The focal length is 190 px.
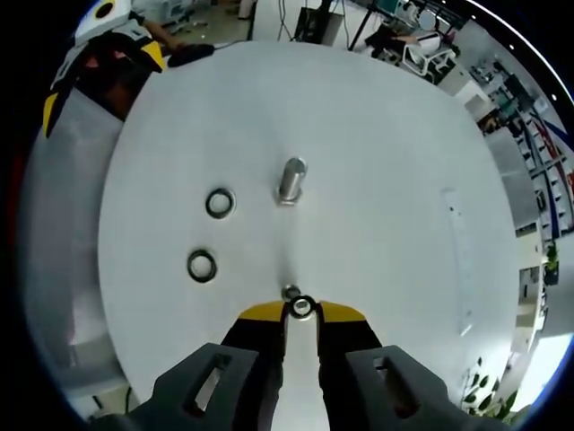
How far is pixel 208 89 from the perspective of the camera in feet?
0.799

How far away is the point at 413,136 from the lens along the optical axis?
0.296 meters

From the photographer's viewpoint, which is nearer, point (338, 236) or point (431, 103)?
point (338, 236)

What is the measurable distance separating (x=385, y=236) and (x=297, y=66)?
13.90 inches

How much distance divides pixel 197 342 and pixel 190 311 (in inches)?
1.49

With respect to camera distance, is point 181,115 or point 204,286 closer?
point 204,286

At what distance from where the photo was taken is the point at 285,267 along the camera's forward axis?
197 mm

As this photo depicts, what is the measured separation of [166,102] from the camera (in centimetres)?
22.5

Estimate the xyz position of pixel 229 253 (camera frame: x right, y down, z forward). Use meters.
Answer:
(-0.069, 0.036, 0.190)

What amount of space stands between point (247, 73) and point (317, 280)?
1.179 ft

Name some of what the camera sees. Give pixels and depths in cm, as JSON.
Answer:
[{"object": "small bolt", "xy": [291, 291], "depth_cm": 19.0}, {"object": "small washer", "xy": [302, 308], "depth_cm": 11.1}]

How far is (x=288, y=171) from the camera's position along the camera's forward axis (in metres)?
0.155

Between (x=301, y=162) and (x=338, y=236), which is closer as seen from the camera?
(x=301, y=162)

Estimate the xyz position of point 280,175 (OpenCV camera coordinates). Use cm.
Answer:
(-1.7, -5.2, 22.2)

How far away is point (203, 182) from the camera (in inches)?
8.02

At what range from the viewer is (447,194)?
0.278m

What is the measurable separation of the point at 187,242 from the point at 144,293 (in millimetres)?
87

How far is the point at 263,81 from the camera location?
0.870 feet
